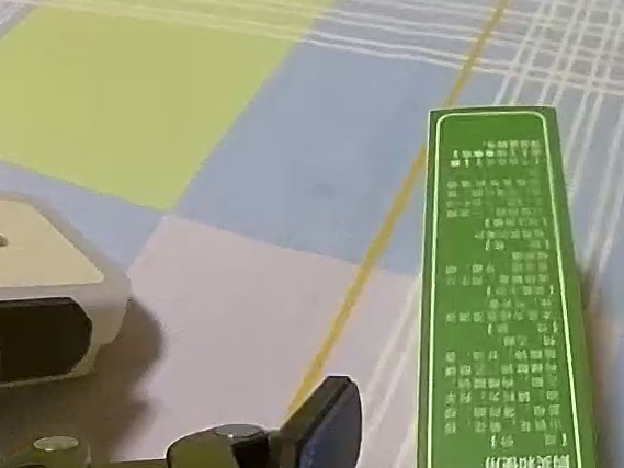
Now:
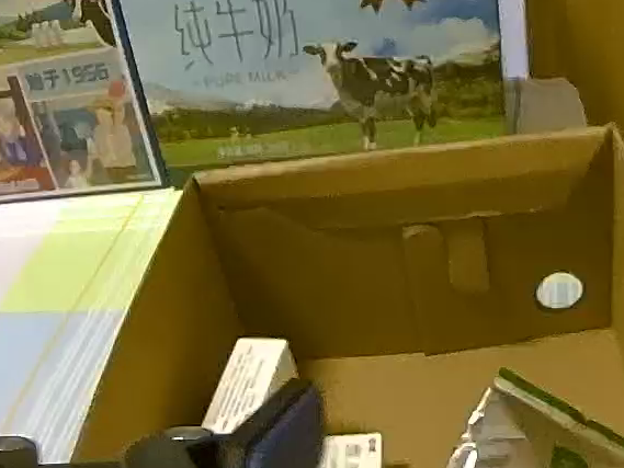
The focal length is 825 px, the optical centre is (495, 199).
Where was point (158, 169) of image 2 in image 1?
out of view
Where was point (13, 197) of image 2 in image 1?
out of view
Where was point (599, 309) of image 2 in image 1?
out of view
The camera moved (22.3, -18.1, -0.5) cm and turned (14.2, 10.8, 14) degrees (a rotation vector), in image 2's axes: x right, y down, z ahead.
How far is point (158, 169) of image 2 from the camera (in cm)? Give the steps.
Match in image 1: out of view, so can't triangulate
Depth: about 61.3 cm
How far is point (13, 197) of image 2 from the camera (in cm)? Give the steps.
Match in image 1: out of view, so can't triangulate
Depth: about 62.2 cm
